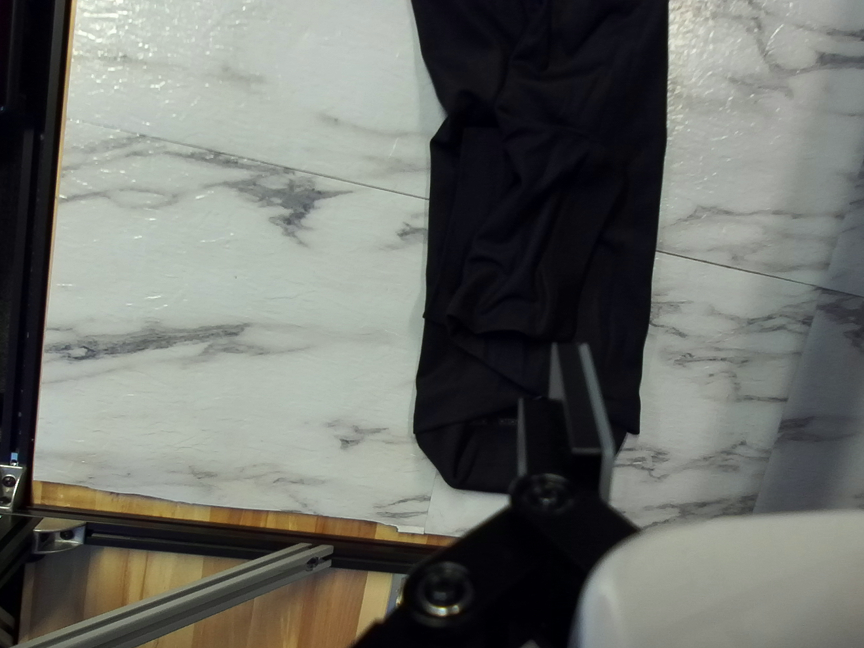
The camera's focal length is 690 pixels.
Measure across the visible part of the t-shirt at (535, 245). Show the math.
Actual size ~ 18.5 cm
Opposite edges: (428, 245), (655, 245)
Size in the image = 655 - 428 = 227 px
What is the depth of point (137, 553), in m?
0.56
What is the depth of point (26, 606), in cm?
55.4
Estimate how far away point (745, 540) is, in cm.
7.7
